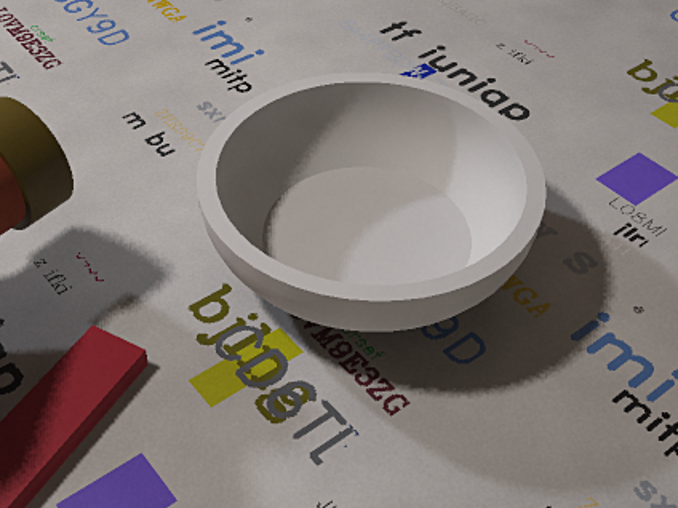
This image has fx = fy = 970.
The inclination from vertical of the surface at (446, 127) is 17°.
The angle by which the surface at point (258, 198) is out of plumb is 47°.
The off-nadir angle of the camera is 45°.
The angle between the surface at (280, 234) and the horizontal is 0°.
